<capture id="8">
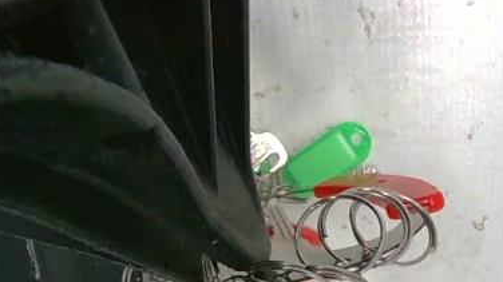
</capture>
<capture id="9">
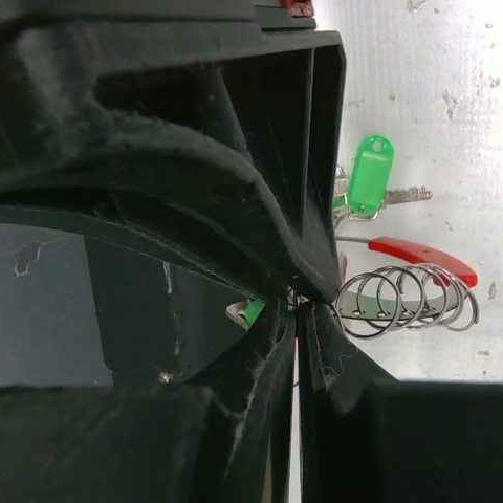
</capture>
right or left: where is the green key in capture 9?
right
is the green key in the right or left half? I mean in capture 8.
right
